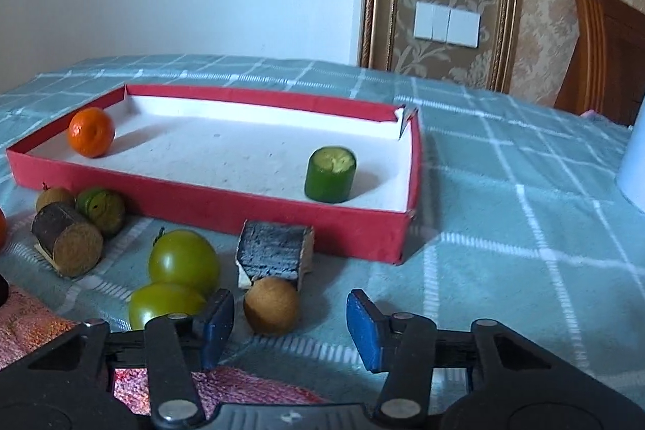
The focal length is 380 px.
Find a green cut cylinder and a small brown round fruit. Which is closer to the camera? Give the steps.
Green cut cylinder: at (331, 174), depth ≈ 24.3 cm
Small brown round fruit: at (271, 304), depth ≈ 15.6 cm
Compare the depths: 15.6 < 24.3
Closer: small brown round fruit
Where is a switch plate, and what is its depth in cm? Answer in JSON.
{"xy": [442, 24], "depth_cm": 78.9}
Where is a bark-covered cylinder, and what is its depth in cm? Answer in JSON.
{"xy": [67, 242], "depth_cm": 17.6}
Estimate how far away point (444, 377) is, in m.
0.135
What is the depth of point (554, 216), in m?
0.260
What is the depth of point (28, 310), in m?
0.146
